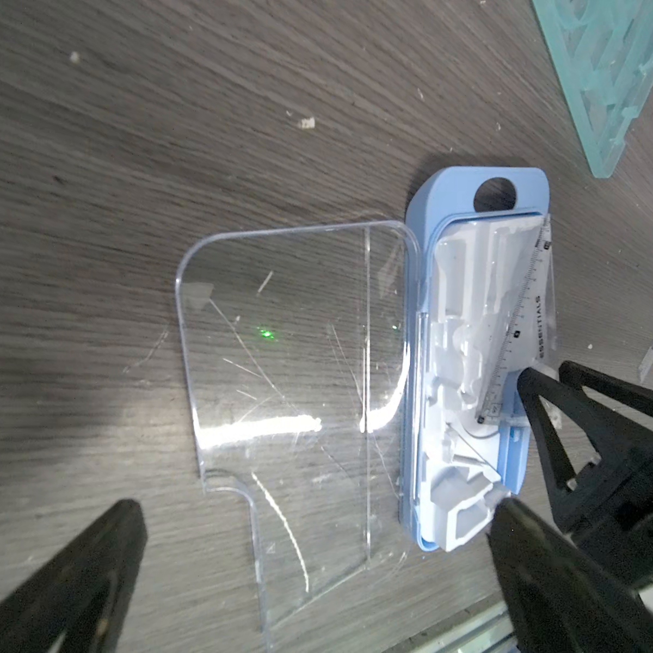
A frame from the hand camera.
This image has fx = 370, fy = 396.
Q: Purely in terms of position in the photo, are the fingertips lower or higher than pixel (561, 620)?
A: Higher
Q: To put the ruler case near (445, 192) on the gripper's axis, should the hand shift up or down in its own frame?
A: Up
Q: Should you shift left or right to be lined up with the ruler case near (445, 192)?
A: Right
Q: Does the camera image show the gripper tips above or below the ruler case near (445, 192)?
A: Below
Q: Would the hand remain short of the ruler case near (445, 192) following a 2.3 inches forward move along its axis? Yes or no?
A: Yes
